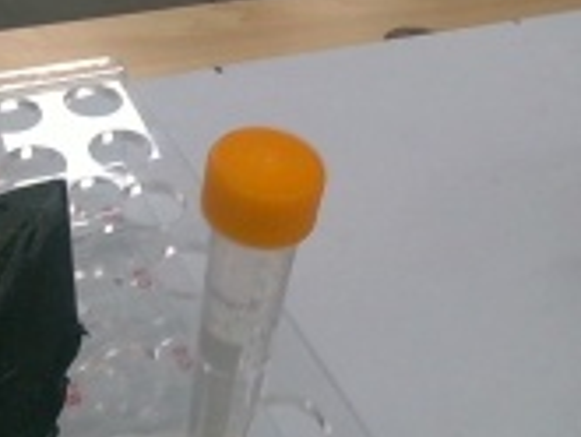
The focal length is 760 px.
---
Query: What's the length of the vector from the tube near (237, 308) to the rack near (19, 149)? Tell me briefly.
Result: Somewhere around 9 centimeters.
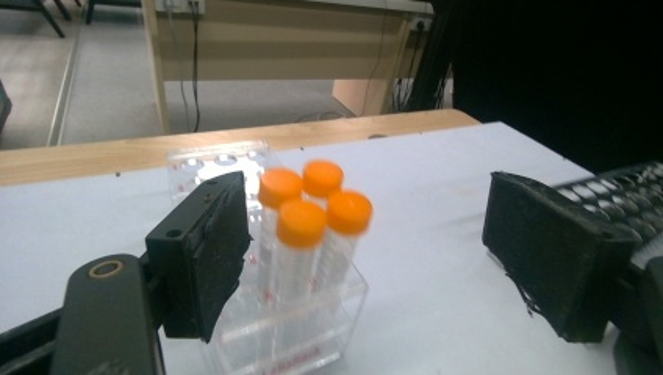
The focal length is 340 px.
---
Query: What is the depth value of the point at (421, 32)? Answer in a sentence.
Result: It's about 172 centimeters away.
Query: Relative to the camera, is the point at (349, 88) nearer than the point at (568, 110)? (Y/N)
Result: N
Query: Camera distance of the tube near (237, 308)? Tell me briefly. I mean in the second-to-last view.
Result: Maybe 14 centimeters.
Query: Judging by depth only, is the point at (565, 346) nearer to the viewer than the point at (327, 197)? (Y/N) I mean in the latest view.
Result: N
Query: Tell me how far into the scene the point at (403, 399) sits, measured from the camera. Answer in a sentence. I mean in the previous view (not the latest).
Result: The point at (403, 399) sits about 24 centimeters away.
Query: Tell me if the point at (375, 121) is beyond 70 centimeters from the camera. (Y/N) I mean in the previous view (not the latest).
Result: N
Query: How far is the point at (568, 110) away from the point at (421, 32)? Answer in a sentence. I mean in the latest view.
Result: I get 93 centimeters.
